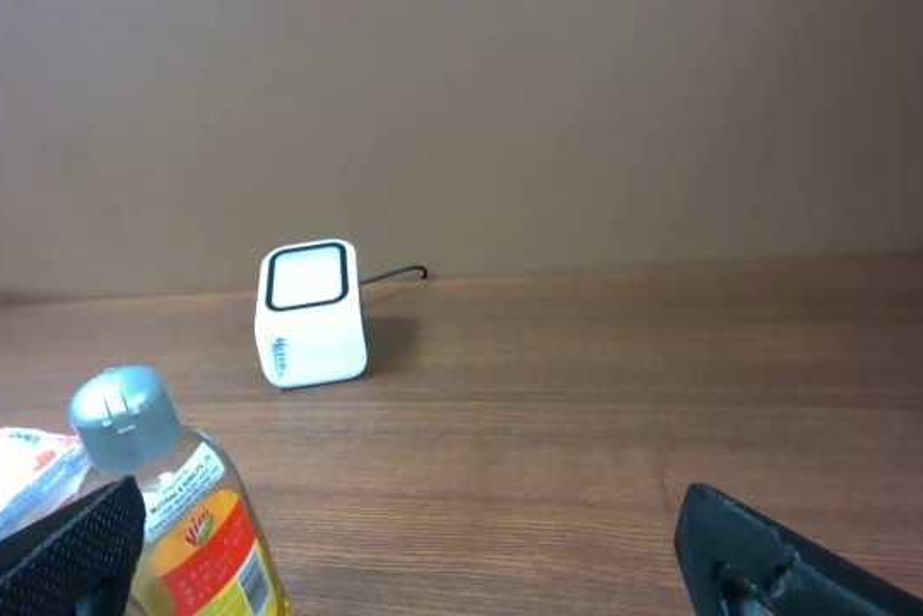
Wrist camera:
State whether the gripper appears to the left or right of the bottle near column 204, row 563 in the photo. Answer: right
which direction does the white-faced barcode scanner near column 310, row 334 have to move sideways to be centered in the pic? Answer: right
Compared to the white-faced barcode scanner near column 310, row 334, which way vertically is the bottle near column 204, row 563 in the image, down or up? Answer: down
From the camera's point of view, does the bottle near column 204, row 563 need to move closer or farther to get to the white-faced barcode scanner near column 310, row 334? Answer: farther
